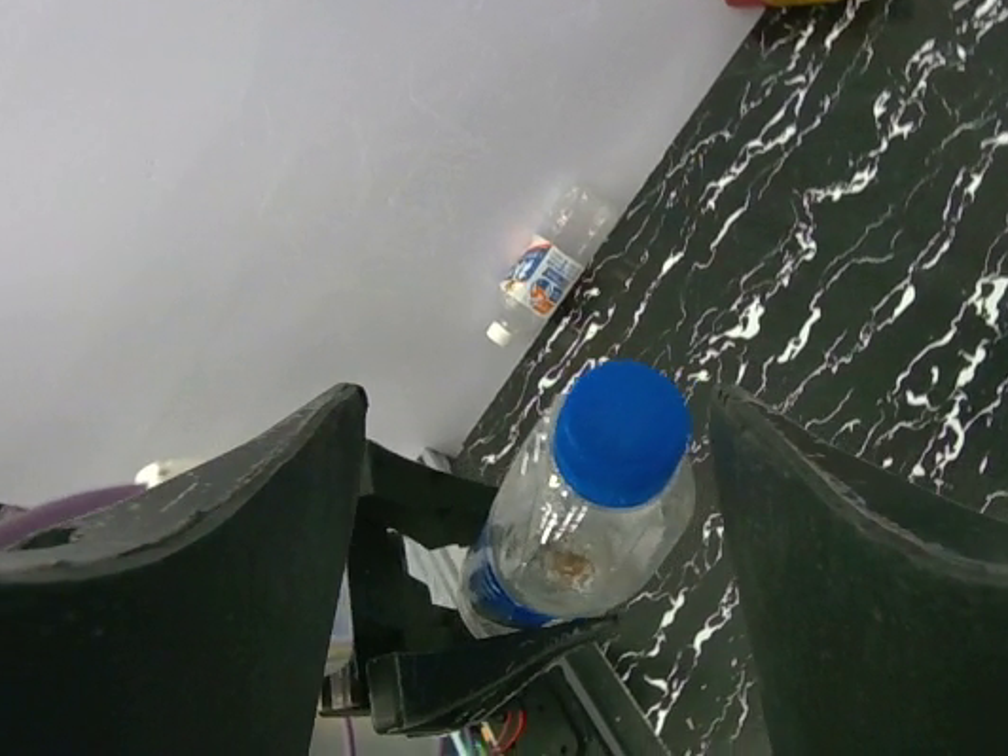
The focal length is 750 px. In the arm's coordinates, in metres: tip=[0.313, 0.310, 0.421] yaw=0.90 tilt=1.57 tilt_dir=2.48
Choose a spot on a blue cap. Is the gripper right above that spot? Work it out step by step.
Blue cap: at (624, 415)
Going straight down, the gripper lands at: (615, 447)
Offset right in the image ≈ 0.003 m
Offset up in the image ≈ 0.007 m
Image right, in the arm's axes = (cos(yaw), sin(yaw)) = (cos(0.90), sin(0.90)) = (0.622, 0.783)
Image up, in the arm's axes = (-sin(yaw), cos(yaw)) = (-0.783, 0.622)
Move = offset right × image right + offset up × image up = 0.003 × (0.622, 0.783) + 0.007 × (-0.783, 0.622) = (-0.004, 0.007) m
New position = tip + move = (0.313, 0.310) + (-0.004, 0.007) = (0.309, 0.317) m
Distance to move = √((-0.004)² + 0.007²) = 0.008 m
Lined up (within 0.02 m)? 0.008 < 0.02, so yes
